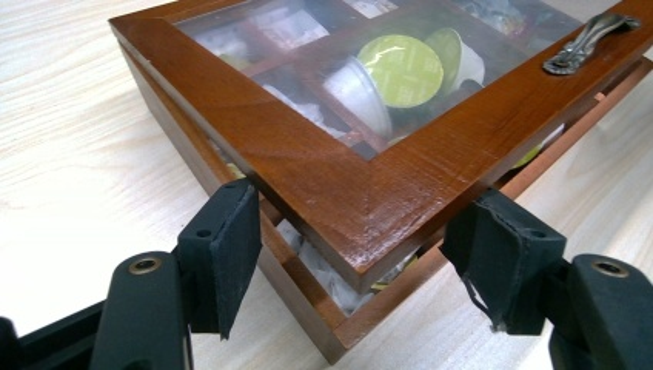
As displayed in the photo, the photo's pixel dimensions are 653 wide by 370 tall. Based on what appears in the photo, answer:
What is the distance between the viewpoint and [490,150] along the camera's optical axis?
0.088m

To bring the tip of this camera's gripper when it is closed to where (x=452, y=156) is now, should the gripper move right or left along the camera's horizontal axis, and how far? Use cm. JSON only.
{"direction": "right", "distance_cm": 2.3}

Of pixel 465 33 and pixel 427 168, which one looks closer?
pixel 427 168

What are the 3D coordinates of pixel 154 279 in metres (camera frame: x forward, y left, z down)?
(0.062, 0.032, 0.018)

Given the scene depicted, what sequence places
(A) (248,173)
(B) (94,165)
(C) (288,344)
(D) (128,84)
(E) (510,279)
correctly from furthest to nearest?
1. (D) (128,84)
2. (B) (94,165)
3. (C) (288,344)
4. (A) (248,173)
5. (E) (510,279)

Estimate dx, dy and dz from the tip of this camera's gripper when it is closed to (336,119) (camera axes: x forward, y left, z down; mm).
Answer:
(43, 5, -38)

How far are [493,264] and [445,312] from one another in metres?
0.099

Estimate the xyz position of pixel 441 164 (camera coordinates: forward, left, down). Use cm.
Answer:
(8.5, -2.9, -0.5)

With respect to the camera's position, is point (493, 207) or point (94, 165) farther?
point (94, 165)

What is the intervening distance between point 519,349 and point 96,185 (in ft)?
0.763

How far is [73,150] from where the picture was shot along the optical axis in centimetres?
19.6

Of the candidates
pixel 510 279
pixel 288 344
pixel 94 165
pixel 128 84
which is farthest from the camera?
pixel 128 84

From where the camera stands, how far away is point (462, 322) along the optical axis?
0.520 ft

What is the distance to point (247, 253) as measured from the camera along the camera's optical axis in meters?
0.088

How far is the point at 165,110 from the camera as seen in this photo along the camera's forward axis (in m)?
0.158

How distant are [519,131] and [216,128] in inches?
3.45

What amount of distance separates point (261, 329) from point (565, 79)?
0.501ft

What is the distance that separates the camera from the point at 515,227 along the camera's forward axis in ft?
0.231

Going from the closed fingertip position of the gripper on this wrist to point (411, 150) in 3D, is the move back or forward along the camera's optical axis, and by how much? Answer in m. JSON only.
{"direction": "back", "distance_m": 0.024}

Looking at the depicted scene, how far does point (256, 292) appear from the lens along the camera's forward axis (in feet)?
0.522

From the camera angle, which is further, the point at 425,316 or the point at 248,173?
the point at 425,316

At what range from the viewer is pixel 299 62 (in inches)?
7.08

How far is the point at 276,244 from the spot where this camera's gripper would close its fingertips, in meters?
0.029

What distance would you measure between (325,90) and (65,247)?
15.1 cm

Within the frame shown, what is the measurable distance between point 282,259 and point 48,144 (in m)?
0.180

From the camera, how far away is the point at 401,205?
0.077m

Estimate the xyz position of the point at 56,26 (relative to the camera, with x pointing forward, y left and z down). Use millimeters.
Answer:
(261, 213, -124)
